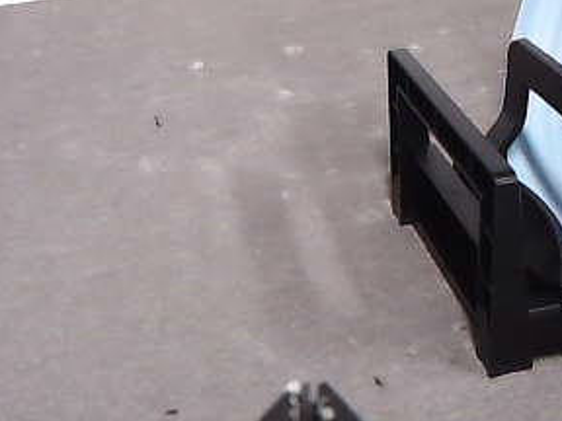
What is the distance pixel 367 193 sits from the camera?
0.42 metres

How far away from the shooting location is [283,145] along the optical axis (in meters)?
0.47

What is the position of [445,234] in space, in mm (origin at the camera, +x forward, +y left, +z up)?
(351, -66, -10)

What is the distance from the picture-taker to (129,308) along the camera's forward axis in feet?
1.17

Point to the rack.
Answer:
(504,254)

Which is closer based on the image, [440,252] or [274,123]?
[440,252]

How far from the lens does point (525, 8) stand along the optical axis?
1.305ft

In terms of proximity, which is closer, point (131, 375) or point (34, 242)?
point (131, 375)

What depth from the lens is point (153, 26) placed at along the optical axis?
0.66 m

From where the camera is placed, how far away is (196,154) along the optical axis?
0.47 m

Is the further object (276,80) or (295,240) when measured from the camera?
(276,80)

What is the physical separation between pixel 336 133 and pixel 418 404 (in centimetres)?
21.2

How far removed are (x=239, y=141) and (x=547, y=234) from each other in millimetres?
201

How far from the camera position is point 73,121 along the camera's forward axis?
52.3 cm

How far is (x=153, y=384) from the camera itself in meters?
0.32

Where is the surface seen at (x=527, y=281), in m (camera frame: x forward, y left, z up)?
(0.312, -0.088, -0.025)

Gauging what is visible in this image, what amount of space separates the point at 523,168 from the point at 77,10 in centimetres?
44.8

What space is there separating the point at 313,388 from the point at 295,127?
211mm
